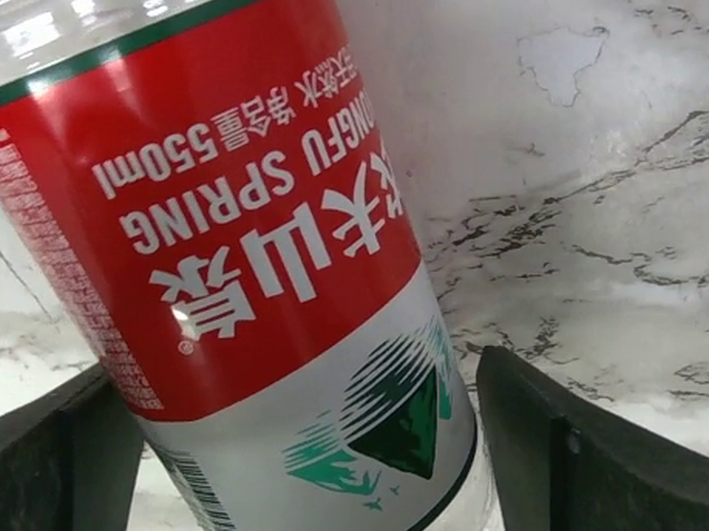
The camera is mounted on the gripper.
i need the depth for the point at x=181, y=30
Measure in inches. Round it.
Looks like 3 in.
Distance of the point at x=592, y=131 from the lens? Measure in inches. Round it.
Around 5 in.
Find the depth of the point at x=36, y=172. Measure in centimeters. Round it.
Its depth is about 9 cm.
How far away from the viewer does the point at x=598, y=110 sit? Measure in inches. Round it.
About 5 in from the camera.
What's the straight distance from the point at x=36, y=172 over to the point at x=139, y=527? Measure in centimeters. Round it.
Approximately 16 cm.
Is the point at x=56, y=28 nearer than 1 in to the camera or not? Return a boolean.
False
